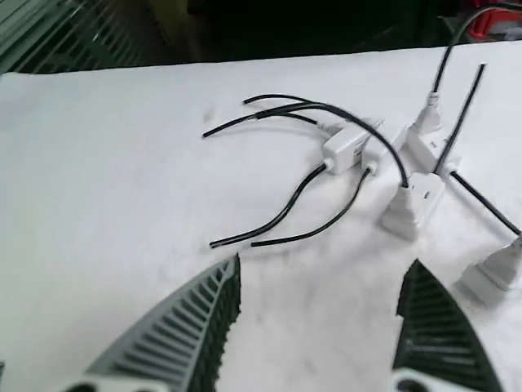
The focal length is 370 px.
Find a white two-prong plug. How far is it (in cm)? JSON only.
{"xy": [412, 206], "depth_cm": 25.9}
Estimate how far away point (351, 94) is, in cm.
40.7
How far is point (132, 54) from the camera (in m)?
1.011
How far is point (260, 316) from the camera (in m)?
0.256
